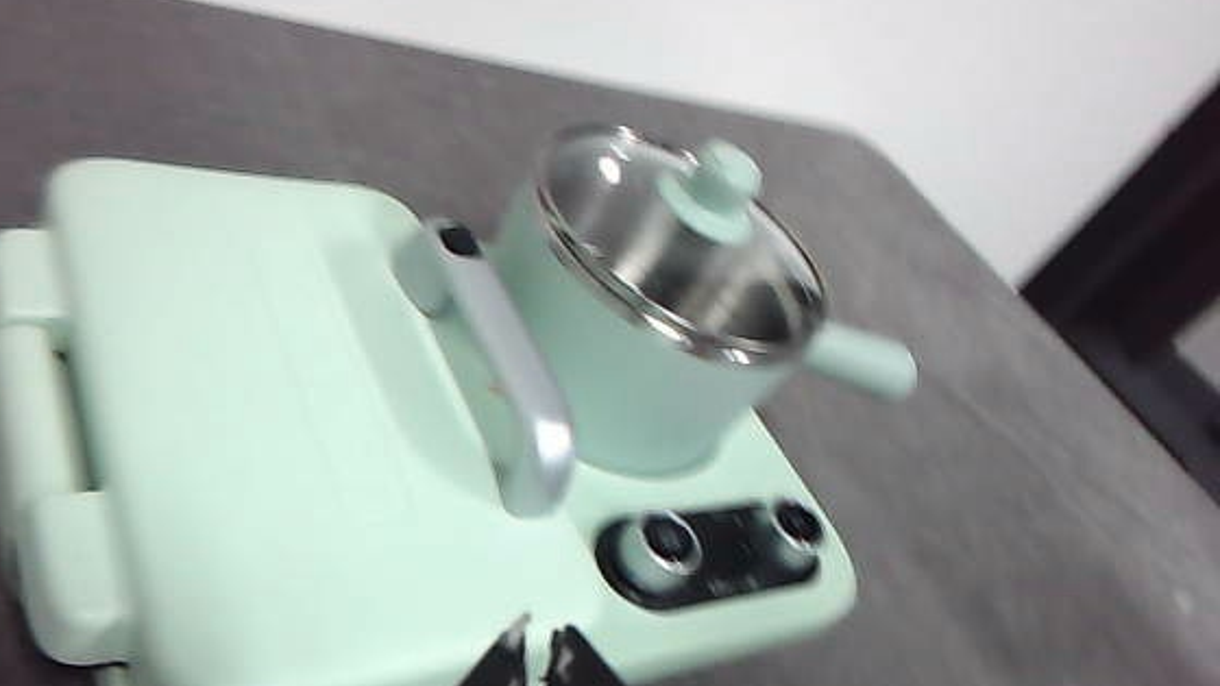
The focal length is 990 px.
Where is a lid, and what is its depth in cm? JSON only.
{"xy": [665, 231], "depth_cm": 44.8}
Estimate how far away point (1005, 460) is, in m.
0.765
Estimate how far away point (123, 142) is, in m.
0.559
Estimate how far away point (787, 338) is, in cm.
45.6
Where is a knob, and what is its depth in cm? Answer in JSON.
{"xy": [661, 552], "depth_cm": 41.6}
